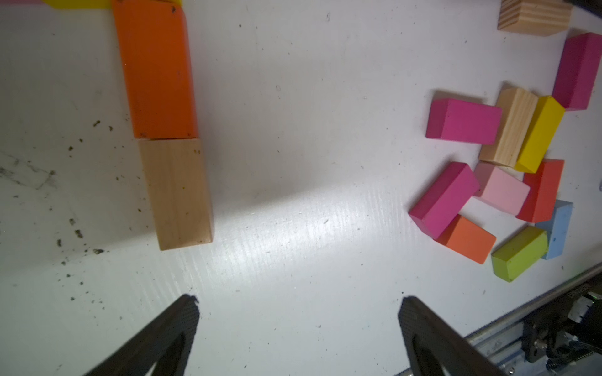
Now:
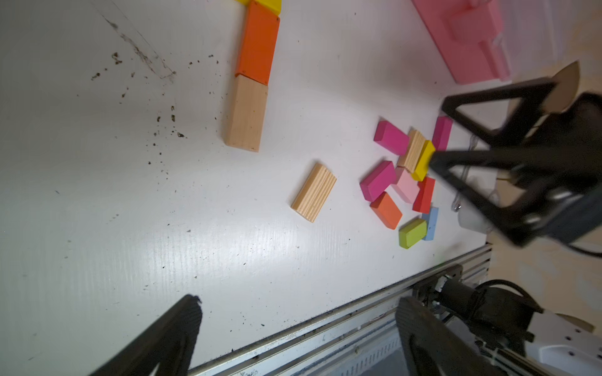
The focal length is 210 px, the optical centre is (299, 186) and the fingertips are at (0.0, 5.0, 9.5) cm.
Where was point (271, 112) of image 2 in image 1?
[225, 166]
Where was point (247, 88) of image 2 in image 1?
[159, 158]
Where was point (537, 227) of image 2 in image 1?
out of view
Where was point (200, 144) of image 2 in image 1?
[131, 253]
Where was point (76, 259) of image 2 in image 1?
out of view
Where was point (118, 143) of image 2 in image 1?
[19, 292]
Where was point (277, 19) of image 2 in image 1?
[174, 10]
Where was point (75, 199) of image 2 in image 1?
out of view
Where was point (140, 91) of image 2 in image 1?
[17, 217]
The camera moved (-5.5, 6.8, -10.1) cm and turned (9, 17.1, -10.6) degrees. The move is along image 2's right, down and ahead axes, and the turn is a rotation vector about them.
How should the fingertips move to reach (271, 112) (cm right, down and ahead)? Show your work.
Same point in image 1: (225, 166)
Lens distortion: small
Corrected for the turn = (225, 166) rotated by (-9, -17.1, 10.6) degrees = (148, 177)
Parallax in x = 148 − 271 = -123 px
Pixels from centre = 148 − 299 = -151 px
Depth = (focal length × move right − pixels from centre × move ahead) ÷ parallax = (210 × (-5.5) − (-151) × (-10.1)) ÷ (-123) = (-1155 − 1525.1) ÷ (-123) = -2680.1 ÷ (-123) = 21.8 cm
Right of the camera ≈ -3.0 cm
Down from the camera ≈ -7.2 cm
From the fingertips = (right, down, depth) − fingertips = (-3.0, -7.2, 21.8) − (0.0, 5.0, 9.5) = (-3.0, -12.2, 12.3) cm
Would the fingertips close on that exact spot? no
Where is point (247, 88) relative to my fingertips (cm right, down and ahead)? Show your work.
Same point in image 1: (159, 158)
Lens distortion: small
Corrected for the turn = (159, 158) rotated by (-9, -17.1, 10.6) degrees = (55, 149)
Parallax in x = 55 − 247 = -192 px
Pixels from centre = 55 − 299 = -244 px
Depth = (focal length × move right − pixels from centre × move ahead) ÷ parallax = (210 × (-5.5) − (-244) × (-10.1)) ÷ (-192) = (-1155 − 2464.4) ÷ (-192) = -3619.4 ÷ (-192) = 18.9 cm
Right of the camera ≈ -4.7 cm
Down from the camera ≈ -8.3 cm
From the fingertips = (right, down, depth) − fingertips = (-4.7, -8.3, 18.9) − (0.0, 5.0, 9.5) = (-4.7, -13.3, 9.4) cm
Would the fingertips close on that exact spot? no
